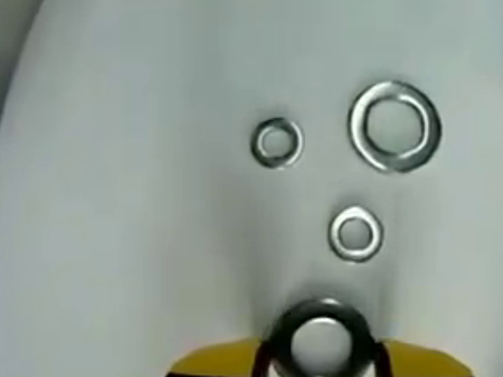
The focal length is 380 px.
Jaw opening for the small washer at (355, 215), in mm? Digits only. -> 19
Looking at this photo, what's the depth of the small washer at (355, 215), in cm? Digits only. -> 13.0
